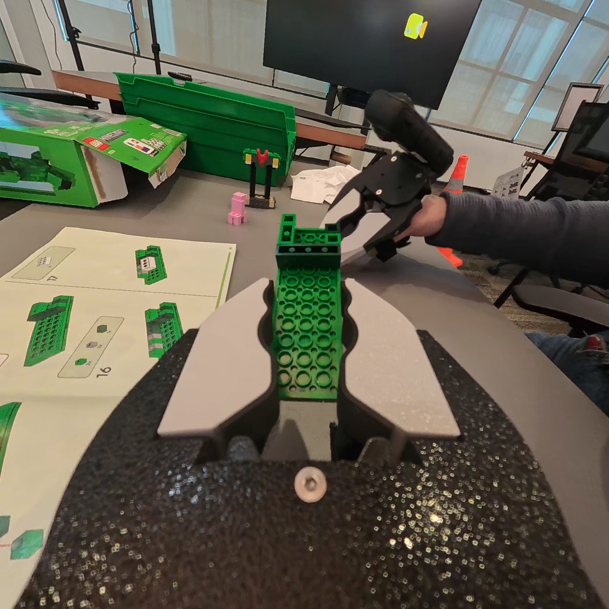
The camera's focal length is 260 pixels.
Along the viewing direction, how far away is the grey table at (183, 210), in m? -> 0.377m
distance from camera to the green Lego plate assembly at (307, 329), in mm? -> 116mm
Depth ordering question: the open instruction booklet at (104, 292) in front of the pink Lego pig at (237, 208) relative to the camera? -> Yes
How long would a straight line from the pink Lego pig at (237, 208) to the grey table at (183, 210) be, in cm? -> 8.1cm
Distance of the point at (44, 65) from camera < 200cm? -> No
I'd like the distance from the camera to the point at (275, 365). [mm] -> 80mm
